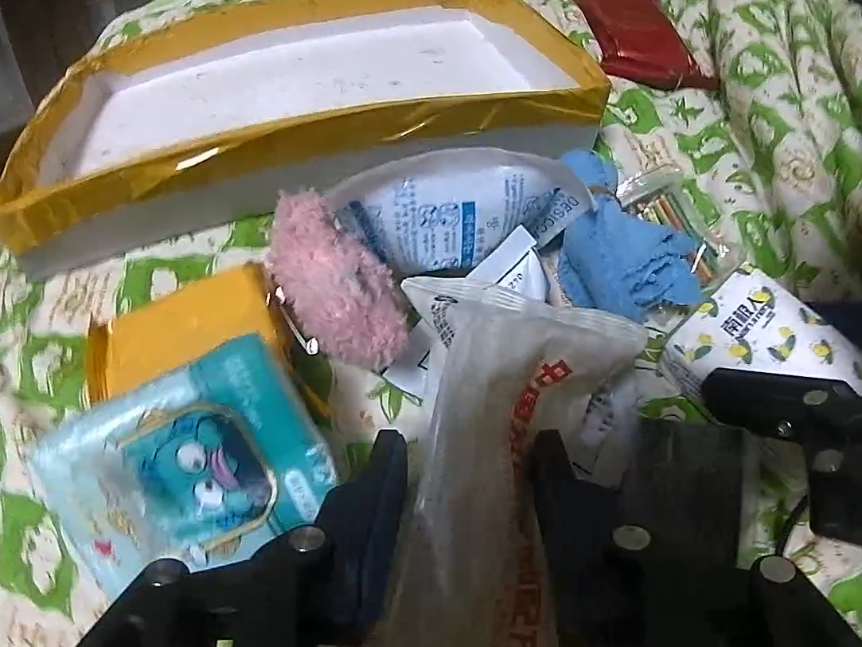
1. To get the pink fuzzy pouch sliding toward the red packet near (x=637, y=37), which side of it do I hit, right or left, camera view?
Left
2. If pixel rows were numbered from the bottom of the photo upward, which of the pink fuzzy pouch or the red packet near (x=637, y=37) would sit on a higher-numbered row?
The red packet
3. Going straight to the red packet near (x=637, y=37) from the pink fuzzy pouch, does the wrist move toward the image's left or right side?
Right
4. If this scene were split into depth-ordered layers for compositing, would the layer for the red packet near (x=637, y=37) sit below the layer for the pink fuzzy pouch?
Yes
